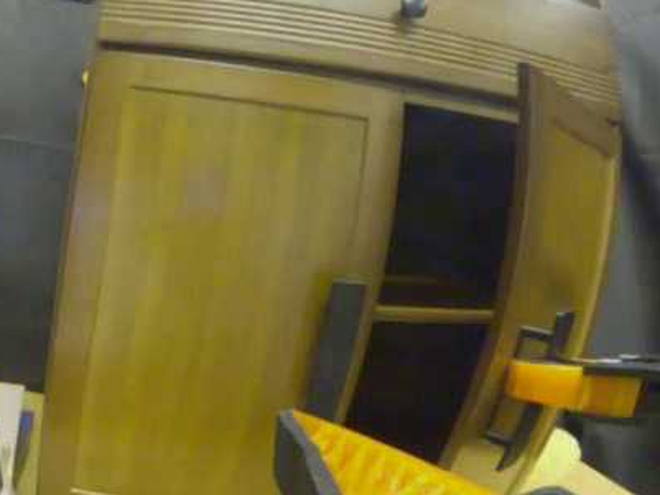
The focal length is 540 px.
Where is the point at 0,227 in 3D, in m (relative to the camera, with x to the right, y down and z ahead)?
(-0.527, -0.026, 0.730)

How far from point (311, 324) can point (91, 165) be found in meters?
0.207

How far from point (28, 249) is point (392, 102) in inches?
26.22

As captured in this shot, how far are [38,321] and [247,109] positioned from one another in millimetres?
654

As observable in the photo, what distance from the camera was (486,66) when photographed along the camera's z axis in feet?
1.294

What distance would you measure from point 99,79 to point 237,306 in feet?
0.678

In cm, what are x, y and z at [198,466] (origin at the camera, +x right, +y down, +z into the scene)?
(-9.1, 20.7, 39.4)

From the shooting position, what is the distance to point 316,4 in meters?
0.349

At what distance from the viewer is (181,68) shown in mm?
326

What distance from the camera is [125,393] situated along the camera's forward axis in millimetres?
362

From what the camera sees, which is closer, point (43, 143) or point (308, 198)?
point (308, 198)

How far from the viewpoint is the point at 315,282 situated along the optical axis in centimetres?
38.6

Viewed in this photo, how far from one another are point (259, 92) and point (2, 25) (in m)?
0.671

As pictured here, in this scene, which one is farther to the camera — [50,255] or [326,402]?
[50,255]

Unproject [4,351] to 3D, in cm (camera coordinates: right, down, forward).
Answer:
(-53.3, 22.2, 75.8)

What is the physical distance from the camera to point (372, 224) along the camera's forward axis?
39.0 cm

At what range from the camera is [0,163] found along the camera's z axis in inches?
28.23

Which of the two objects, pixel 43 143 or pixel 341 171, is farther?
pixel 43 143

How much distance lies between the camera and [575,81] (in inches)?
16.54

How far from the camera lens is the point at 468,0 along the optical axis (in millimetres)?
387

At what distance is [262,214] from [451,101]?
0.181 meters
